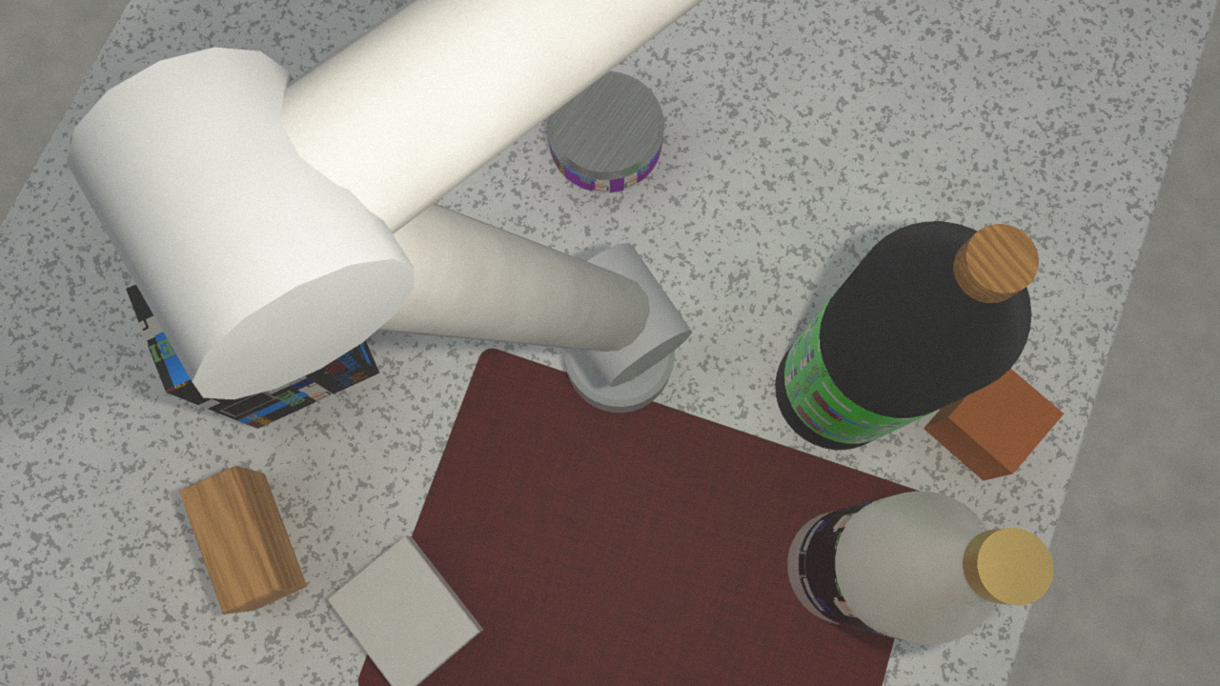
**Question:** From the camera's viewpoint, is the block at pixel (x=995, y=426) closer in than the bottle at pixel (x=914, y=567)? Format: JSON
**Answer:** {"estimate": false}

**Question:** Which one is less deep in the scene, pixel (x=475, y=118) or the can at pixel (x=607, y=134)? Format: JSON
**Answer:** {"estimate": "pixel (x=475, y=118)"}

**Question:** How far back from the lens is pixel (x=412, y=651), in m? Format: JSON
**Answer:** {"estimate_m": 0.659}

